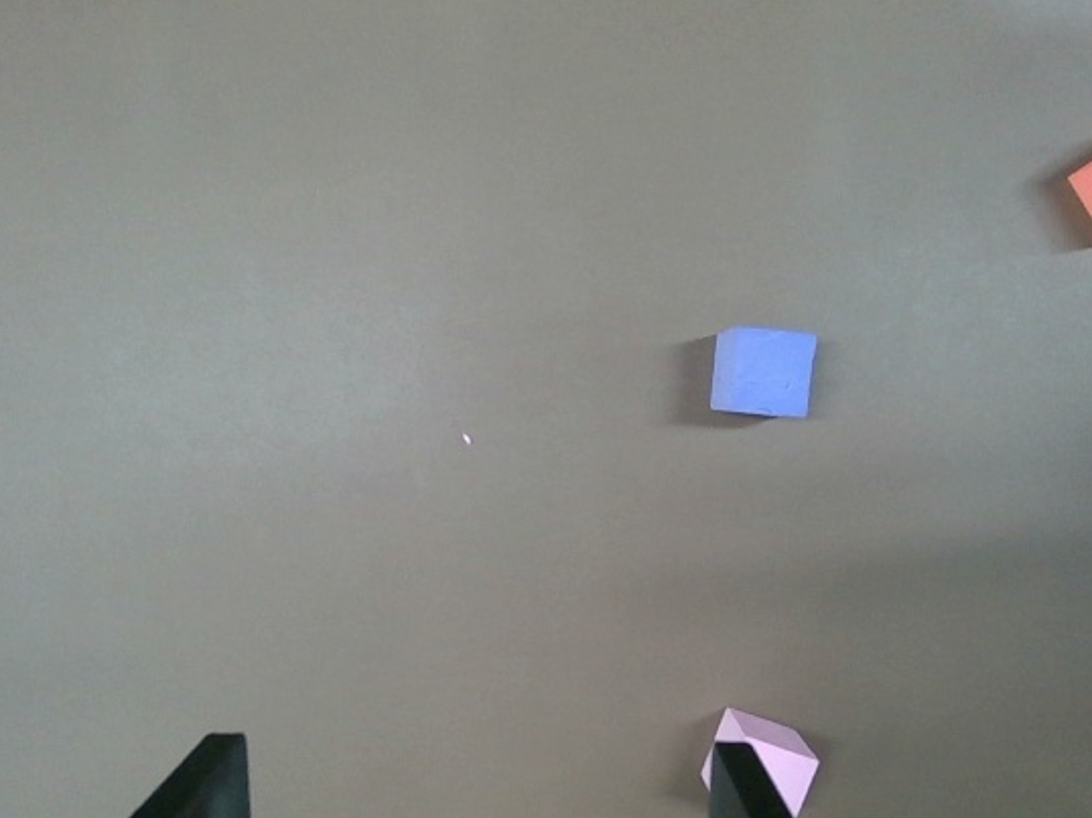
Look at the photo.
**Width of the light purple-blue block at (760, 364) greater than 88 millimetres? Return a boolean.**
false

